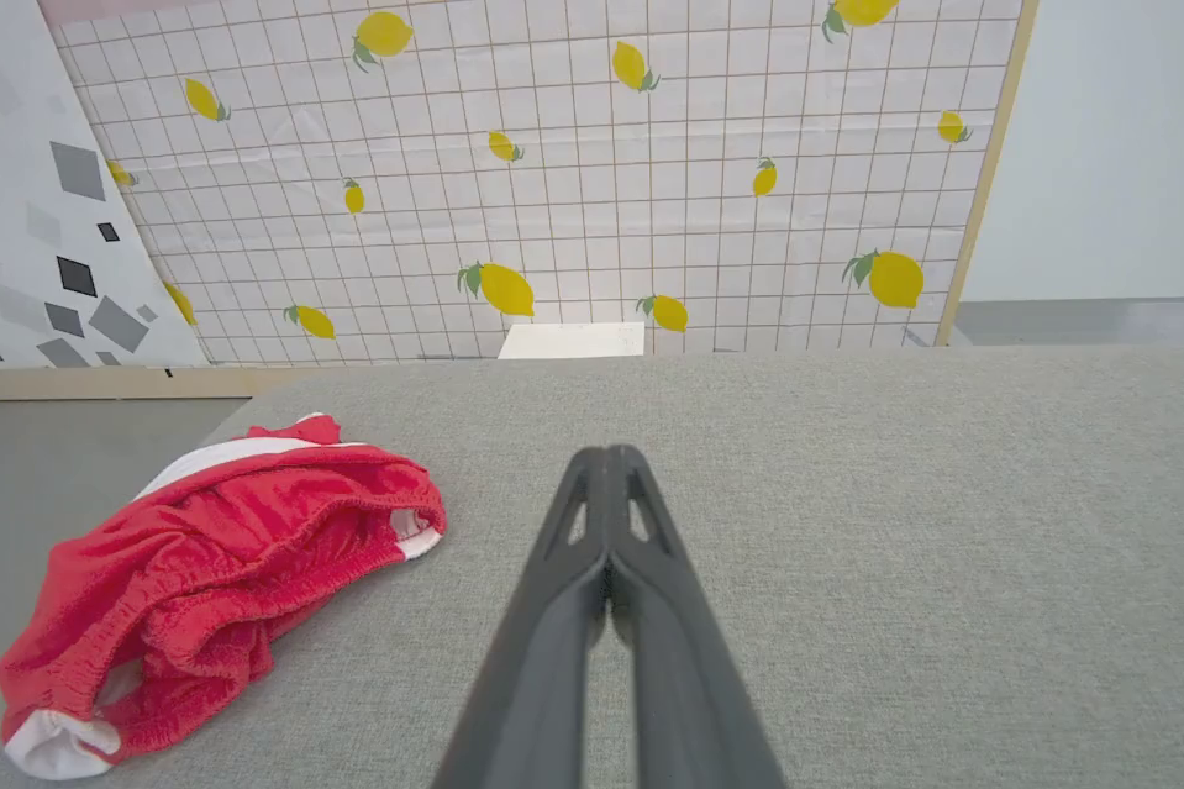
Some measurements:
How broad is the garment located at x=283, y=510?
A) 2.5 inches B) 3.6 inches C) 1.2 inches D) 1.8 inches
B) 3.6 inches
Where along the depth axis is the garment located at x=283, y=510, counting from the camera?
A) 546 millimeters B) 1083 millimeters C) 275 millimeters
C) 275 millimeters
